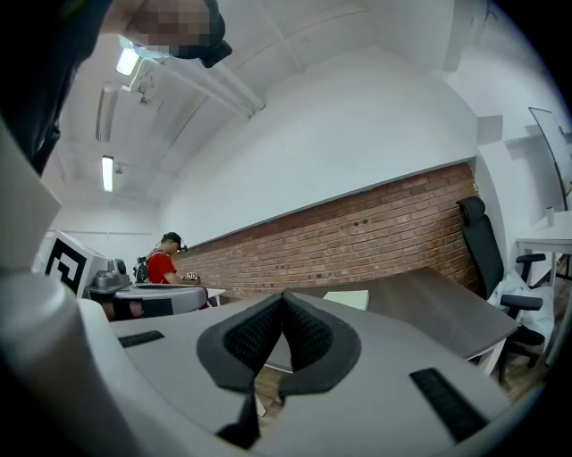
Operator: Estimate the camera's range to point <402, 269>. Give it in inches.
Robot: 30.7in
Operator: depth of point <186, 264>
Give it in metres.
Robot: 2.354m
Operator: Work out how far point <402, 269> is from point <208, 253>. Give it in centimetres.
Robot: 234.6cm
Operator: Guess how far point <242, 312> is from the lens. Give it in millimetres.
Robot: 74mm
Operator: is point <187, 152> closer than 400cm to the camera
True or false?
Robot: true
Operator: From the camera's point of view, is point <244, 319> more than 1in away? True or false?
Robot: true
